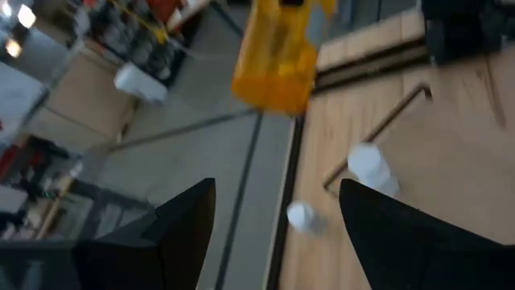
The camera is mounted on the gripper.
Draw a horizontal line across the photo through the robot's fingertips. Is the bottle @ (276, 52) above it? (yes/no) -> yes
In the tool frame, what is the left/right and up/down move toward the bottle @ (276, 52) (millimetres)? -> 3 left, 55 up
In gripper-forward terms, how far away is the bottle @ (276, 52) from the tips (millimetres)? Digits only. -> 23
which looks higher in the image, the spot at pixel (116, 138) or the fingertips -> the spot at pixel (116, 138)
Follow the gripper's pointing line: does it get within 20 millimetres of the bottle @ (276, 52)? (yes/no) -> no
